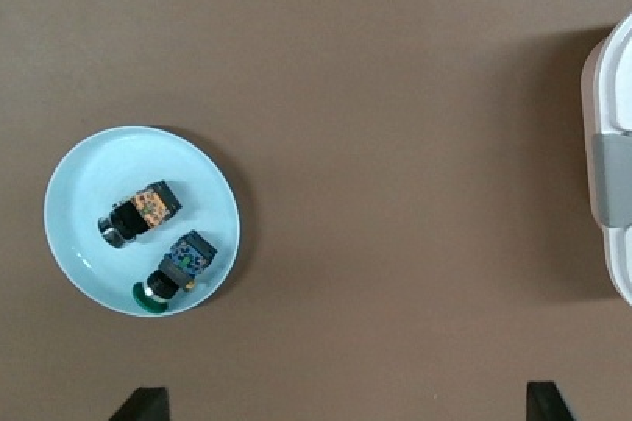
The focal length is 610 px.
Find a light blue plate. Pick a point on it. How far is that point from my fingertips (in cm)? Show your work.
Where the fingertips would meet: at (352, 397), depth ≈ 16.4 cm
Light blue plate: at (116, 161), depth ≈ 56.9 cm
Forward = object depth − fingertip depth = 56.9 − 16.4 = 40.5 cm
Right of the fingertips ≈ -24.8 cm
Down from the fingertips ≈ -6.9 cm
Total distance = √(forward² + right² + down²) = √(40.5² + (-24.8)² + (-6.9)²) = 48.0 cm
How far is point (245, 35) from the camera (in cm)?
54.5
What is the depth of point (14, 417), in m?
0.623
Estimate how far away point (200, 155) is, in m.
0.555
